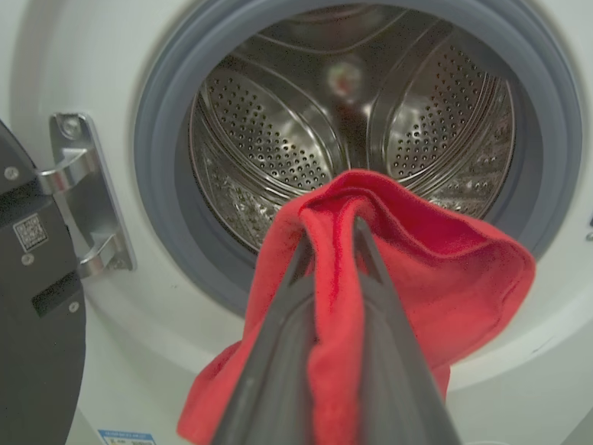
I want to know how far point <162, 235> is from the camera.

Approx. 32.7 centimetres

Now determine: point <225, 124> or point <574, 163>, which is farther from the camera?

Point <225, 124>

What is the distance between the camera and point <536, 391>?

Approx. 38.8 centimetres

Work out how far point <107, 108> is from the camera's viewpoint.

Approx. 26.9 centimetres

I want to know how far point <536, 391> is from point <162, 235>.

Approx. 41.7 centimetres

